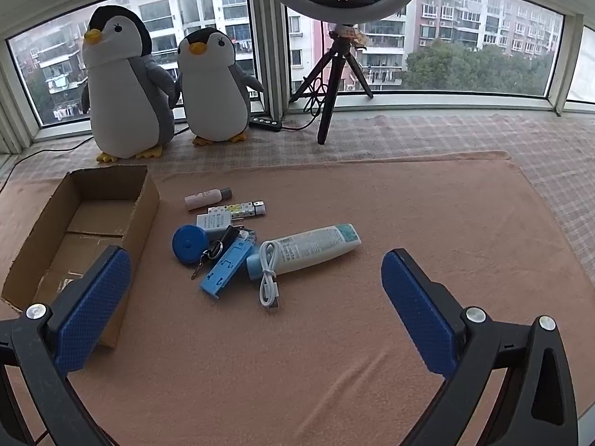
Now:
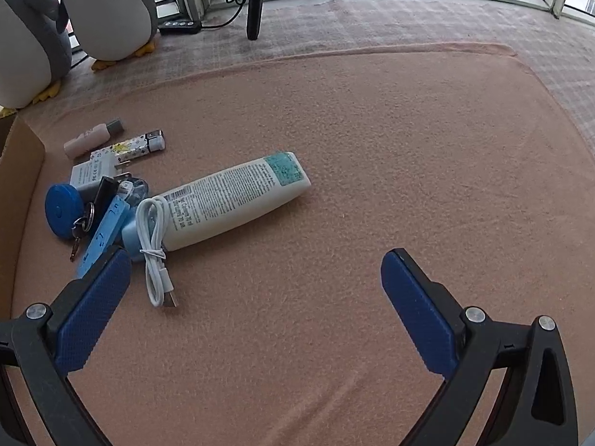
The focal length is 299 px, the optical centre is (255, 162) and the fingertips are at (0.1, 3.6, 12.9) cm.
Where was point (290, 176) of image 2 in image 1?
[350, 237]
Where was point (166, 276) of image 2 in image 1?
[276, 287]
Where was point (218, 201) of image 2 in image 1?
[310, 247]
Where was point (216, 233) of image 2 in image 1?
[304, 266]
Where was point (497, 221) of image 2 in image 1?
[474, 271]
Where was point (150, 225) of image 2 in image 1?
[267, 257]
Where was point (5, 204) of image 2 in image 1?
[137, 232]
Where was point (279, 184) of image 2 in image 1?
[344, 241]
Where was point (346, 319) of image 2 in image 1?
[378, 319]
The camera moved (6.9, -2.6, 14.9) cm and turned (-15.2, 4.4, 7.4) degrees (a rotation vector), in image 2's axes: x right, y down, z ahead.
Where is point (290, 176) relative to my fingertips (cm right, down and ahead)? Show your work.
Same point in image 1: (350, 237)
Lens distortion: too large to triangulate
Estimated depth ≈ 21.5 cm
Right of the camera = (x − centre x) × depth ÷ focal length = (290 − 255) × 21.5 ÷ 299 = 2.5 cm
Down from the camera = (y − centre y) × depth ÷ focal length = (176 − 162) × 21.5 ÷ 299 = 1.0 cm
Offset = (right, down, depth) − fingertips = (2.5, 1.0, 21.5) − (0.1, 3.6, 12.9) = (2.4, -2.6, 8.6) cm
Would closing now pinch that exact spot? no
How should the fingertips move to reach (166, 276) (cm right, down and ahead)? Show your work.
Same point in image 1: (276, 287)
Lens distortion: too large to triangulate
Estimated depth ≈ 18.1 cm
Right of the camera ≈ -5.9 cm
Down from the camera ≈ 7.5 cm
Offset = (right, down, depth) − fingertips = (-5.9, 7.5, 18.1) − (0.1, 3.6, 12.9) = (-6.0, 3.9, 5.2) cm
Would closing now pinch that exact spot? no
